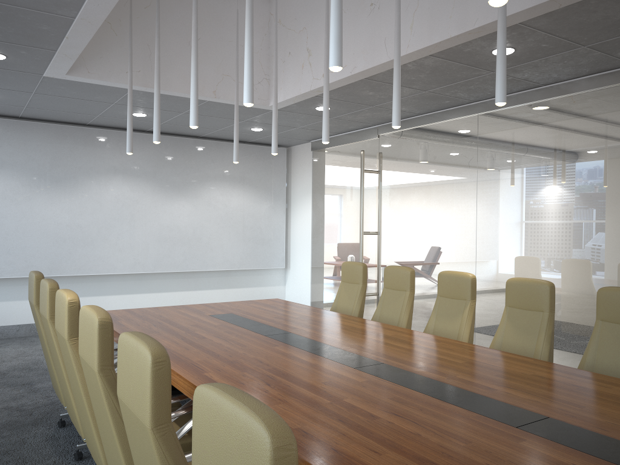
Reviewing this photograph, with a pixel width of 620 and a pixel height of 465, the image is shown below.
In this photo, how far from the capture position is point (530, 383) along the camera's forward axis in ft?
10.5

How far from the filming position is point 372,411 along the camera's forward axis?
106 inches

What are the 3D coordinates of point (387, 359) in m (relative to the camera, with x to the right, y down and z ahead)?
(0.54, 0.89, 3.74)

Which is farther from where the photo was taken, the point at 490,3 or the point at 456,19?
the point at 456,19

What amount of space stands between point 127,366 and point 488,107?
6.18 meters

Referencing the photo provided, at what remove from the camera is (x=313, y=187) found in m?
10.4

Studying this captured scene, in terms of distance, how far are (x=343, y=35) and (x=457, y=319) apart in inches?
131

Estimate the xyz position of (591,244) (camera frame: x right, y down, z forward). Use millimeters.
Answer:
(3061, 128, 5844)

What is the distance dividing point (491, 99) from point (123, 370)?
618 cm

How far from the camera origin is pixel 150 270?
9.57 metres

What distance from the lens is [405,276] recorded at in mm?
5724

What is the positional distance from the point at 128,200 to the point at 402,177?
15.5ft

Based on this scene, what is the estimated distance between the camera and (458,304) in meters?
5.10

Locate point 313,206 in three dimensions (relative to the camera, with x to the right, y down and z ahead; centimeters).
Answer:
(6, -50, 1043)

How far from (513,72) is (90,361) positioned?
512 cm

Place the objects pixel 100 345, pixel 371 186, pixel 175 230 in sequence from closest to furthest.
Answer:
pixel 100 345 → pixel 371 186 → pixel 175 230

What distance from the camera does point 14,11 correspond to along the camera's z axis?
4266 millimetres

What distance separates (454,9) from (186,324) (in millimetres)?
3701

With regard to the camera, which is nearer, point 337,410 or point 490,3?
point 490,3

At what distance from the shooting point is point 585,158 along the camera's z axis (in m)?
5.91

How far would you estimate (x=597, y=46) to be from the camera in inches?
194

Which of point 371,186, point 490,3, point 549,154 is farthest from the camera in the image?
point 371,186

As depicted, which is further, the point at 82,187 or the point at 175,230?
the point at 175,230
